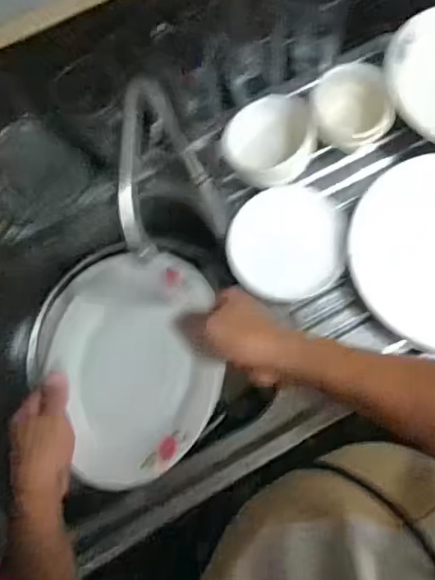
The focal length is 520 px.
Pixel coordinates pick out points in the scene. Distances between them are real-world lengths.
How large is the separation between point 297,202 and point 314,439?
0.961 feet

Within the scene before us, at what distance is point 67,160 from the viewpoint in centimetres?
66.9

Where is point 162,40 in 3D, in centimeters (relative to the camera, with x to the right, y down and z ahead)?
(-6.0, -29.6, 62.7)

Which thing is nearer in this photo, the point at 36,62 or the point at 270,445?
the point at 36,62

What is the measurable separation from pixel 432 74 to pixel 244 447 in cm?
53.8

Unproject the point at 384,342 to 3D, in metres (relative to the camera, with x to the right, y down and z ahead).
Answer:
(0.207, 0.063, 0.616)

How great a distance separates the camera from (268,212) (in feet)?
2.180

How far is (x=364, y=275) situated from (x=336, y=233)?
62 millimetres

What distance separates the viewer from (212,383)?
1.748 ft

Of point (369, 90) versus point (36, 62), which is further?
point (369, 90)

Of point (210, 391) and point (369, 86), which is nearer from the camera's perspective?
point (210, 391)

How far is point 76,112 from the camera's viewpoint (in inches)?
24.96

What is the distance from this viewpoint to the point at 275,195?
66.5 cm

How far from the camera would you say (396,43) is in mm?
632

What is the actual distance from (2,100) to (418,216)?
0.477 metres

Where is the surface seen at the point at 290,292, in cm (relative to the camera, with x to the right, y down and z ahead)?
(9.5, 0.3, 65.4)

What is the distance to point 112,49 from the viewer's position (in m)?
0.610

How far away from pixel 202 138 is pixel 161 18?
0.490 feet

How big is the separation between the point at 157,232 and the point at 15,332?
11.88 inches

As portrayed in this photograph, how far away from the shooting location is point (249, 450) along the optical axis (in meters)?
0.644

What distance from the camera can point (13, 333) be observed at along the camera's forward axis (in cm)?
86.7
